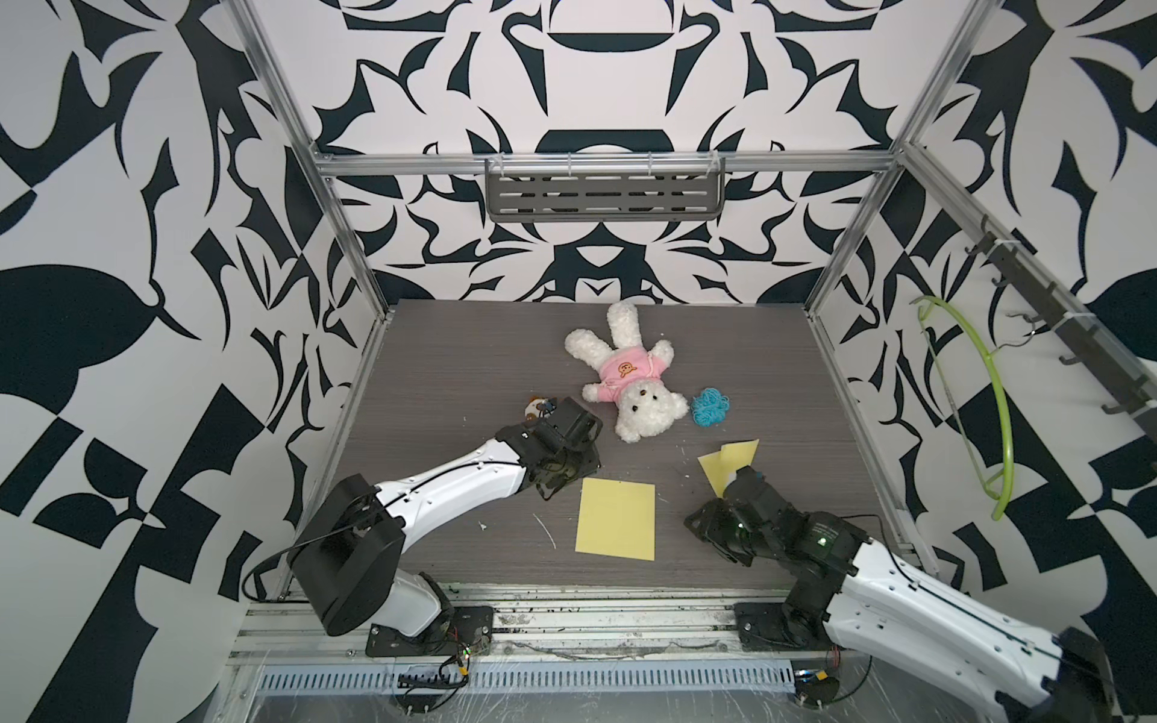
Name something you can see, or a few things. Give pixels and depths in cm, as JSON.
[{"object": "grey perforated metal shelf", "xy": [566, 188], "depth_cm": 96.8}, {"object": "green clothes hanger", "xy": [987, 487], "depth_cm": 68.9}, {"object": "teal yarn bundle", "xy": [710, 409], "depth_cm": 100.0}, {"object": "white slotted cable duct", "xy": [637, 675], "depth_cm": 71.7}]
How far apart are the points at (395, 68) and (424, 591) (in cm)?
86.3
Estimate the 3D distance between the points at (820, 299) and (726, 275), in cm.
26.7
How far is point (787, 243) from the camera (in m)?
1.122
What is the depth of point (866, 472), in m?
0.948
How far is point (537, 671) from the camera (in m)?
0.718
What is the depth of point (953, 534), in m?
0.824
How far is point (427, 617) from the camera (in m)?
0.623
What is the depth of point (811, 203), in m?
1.043
